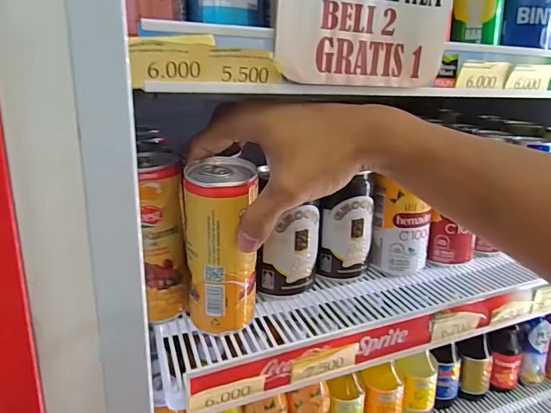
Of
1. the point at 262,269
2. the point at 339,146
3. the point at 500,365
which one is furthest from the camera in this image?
the point at 500,365

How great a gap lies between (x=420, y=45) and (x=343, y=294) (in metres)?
0.23

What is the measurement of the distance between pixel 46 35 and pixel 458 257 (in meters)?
0.42

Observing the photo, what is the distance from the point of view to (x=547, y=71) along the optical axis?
1.118 ft

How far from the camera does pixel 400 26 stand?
28.5 cm

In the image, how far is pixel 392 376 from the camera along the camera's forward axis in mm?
519

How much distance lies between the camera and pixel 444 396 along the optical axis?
0.57 metres

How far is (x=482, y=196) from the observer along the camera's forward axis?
0.25m

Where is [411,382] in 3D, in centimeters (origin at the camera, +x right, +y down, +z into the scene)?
(17.2, 21.8, 52.7)

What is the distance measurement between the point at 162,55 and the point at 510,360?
60.8cm

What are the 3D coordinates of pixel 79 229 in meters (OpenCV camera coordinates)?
(-0.079, 0.009, 0.179)

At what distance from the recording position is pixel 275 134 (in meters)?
0.28

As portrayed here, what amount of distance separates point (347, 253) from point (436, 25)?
21.7cm

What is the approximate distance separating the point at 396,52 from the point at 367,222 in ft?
0.56

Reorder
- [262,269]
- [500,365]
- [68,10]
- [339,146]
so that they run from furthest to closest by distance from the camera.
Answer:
1. [500,365]
2. [262,269]
3. [339,146]
4. [68,10]

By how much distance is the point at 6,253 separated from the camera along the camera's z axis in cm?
17.1

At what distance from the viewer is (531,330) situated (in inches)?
23.11

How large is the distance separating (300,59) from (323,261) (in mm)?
210

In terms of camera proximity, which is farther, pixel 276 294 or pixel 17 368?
pixel 276 294

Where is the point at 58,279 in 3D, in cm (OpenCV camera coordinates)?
(-8.8, 3.0, 18.2)

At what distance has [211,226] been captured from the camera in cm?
29.3

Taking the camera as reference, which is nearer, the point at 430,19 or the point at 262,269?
the point at 430,19
